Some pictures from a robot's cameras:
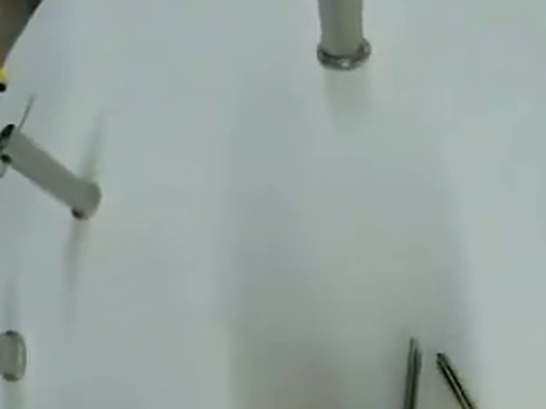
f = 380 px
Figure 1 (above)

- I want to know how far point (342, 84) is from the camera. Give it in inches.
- 6.8 inches
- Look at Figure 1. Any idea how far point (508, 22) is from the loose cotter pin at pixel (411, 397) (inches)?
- 8.2 inches
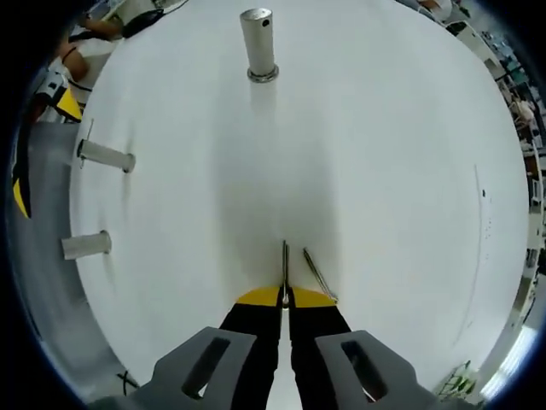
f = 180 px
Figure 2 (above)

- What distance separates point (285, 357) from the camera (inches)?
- 4.8 inches
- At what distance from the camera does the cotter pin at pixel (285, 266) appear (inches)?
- 4.8 inches
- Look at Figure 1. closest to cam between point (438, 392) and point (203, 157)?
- point (438, 392)
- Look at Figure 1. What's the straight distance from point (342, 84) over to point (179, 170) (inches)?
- 3.3 inches
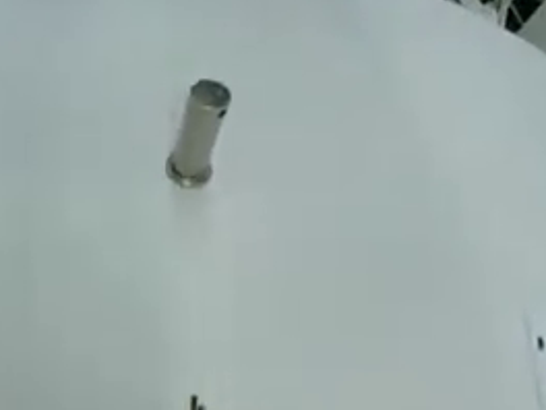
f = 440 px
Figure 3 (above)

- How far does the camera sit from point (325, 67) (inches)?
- 14.1 inches
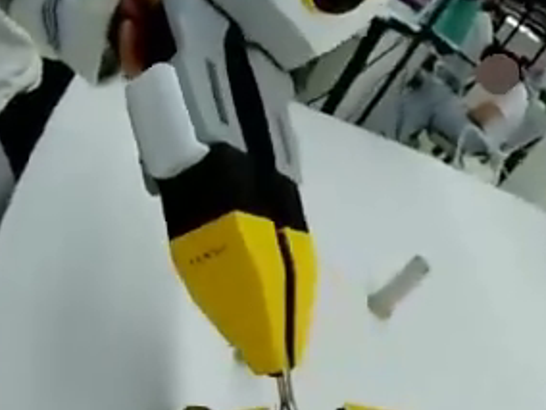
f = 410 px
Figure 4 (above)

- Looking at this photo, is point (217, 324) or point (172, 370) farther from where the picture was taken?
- point (172, 370)
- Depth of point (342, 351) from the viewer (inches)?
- 11.8 inches
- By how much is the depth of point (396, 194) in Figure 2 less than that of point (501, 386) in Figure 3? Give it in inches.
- 5.6 inches
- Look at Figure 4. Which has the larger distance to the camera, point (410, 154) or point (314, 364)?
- point (410, 154)
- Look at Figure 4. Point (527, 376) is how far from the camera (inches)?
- 14.6 inches
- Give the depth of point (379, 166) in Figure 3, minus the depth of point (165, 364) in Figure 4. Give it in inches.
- 3.3 inches
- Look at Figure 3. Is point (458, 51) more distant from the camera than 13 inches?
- yes
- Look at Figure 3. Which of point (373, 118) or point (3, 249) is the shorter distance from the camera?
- point (3, 249)
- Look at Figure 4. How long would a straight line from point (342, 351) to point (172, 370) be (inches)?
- 5.4 inches
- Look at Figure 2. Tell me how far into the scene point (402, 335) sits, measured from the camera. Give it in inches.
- 4.8 inches
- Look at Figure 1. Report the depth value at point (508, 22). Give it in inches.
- 6.9 inches
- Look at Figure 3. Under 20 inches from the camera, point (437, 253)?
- yes
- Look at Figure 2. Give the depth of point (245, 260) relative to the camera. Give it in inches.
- 4.8 inches
